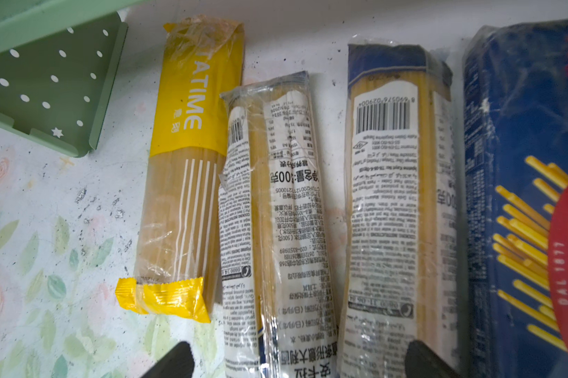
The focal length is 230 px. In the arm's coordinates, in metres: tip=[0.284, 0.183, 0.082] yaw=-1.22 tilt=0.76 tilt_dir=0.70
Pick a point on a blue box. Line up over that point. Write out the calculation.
Blue box: pixel (536, 126)
Going straight down, the gripper lands at: (323, 329)
Offset right in the image ≈ 0.114 m
Offset up in the image ≈ 0.097 m
Image right, in the arm's axes = (cos(yaw), sin(yaw)) = (cos(-1.22), sin(-1.22)) = (0.344, -0.939)
Image up, in the arm's axes = (-sin(yaw), cos(yaw)) = (0.939, 0.344)
Move = offset right × image right + offset up × image up = 0.114 × (0.344, -0.939) + 0.097 × (0.939, 0.344) = (0.130, -0.074) m
Goal = tip + move = (0.284, 0.183) + (0.130, -0.074) = (0.414, 0.109) m
Distance to move = √(0.130² + (-0.074)²) = 0.150 m
Already lined up (within 0.02 m)? 0.150 ≥ 0.02, so no
